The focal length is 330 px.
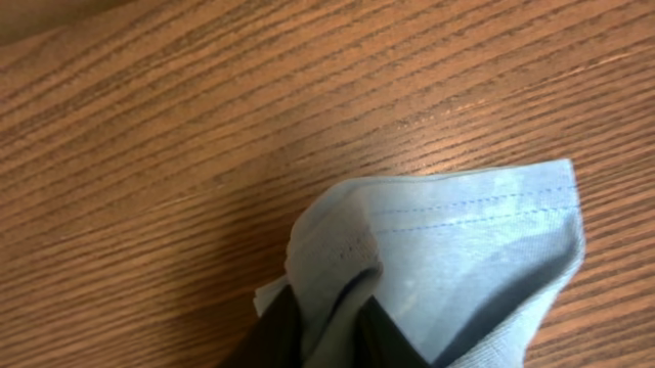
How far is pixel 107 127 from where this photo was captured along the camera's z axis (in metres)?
0.126

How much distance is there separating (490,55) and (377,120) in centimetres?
4.6

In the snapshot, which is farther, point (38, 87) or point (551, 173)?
point (38, 87)

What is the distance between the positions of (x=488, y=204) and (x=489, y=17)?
68mm

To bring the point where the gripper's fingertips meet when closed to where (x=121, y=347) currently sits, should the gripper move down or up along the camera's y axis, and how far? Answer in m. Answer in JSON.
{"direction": "down", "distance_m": 0.022}

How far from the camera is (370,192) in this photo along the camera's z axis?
111mm

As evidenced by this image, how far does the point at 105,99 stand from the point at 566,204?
0.168 meters

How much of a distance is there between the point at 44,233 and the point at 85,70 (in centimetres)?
6.5

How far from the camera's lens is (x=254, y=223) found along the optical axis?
0.378 feet

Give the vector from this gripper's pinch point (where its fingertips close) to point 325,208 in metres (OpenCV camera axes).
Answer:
(0.000, -0.026, 0.017)

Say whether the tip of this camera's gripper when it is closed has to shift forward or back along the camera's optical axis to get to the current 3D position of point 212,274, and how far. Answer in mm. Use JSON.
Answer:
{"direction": "forward", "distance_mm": 19}

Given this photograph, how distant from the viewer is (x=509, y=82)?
0.115 m

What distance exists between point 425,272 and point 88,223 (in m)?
0.121

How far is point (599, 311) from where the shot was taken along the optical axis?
10.2 centimetres

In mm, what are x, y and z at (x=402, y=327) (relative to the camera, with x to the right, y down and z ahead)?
(23, 45, 105)

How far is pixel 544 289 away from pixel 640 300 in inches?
1.13

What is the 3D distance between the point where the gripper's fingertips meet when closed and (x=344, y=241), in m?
0.020

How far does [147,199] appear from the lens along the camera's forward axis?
0.120 metres

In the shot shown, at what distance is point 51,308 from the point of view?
11.7 centimetres

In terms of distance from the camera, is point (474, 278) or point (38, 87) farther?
point (38, 87)

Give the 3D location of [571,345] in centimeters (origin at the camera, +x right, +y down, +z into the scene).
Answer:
(7.5, 4.9, 10.1)

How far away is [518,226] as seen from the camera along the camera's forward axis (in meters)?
0.105

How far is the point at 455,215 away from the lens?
0.352 feet

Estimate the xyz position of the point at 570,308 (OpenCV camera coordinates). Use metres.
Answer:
(0.076, 0.039, 0.103)
